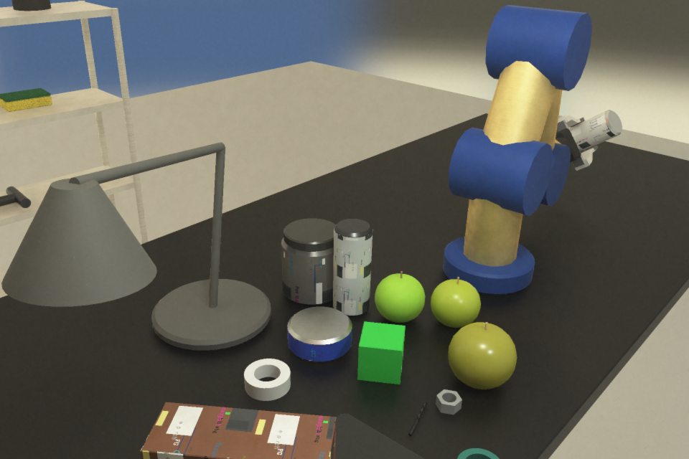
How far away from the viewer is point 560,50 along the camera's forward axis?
882 mm

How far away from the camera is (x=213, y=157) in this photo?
420.3 cm

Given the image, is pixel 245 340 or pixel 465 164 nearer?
pixel 245 340

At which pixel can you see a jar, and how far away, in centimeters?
[308, 261], 90.8 centimeters

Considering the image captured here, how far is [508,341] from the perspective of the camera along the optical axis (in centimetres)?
76.7

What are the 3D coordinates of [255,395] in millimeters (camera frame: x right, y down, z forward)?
(-105, 196, 763)

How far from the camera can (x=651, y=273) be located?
3.452 ft

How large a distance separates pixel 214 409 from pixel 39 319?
0.420 meters

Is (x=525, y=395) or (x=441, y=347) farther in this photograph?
(x=441, y=347)

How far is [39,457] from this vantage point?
2.227 ft

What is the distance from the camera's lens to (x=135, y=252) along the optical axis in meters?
0.605

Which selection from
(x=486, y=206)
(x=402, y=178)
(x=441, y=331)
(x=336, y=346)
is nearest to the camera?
(x=336, y=346)

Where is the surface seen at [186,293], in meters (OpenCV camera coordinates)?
(-0.229, 0.093, 0.937)

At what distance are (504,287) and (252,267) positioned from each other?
1.300ft

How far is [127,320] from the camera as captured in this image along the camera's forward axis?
90.4 cm

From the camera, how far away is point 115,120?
4870 millimetres

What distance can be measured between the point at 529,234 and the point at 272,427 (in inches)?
28.43

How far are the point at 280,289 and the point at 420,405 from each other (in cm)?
31.5
